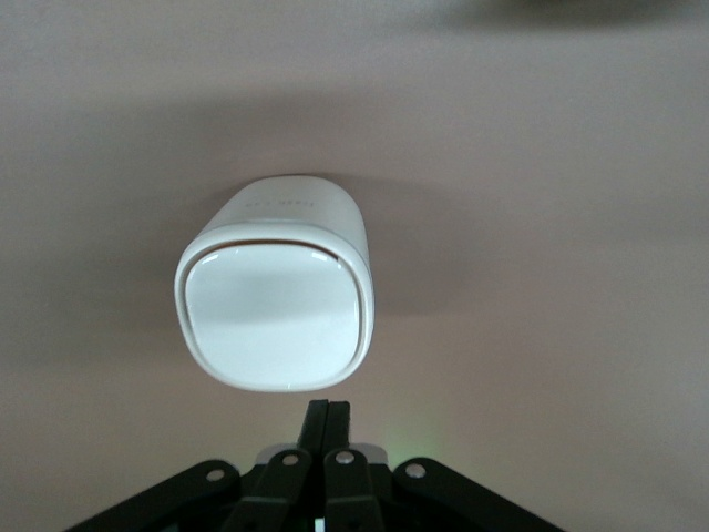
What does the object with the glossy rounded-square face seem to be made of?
White plastic
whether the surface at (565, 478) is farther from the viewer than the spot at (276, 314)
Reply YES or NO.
YES
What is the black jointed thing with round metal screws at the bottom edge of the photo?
It is the robot's or hand-held device's gripper.
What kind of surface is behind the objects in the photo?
A plain, smooth greyish-beige surface
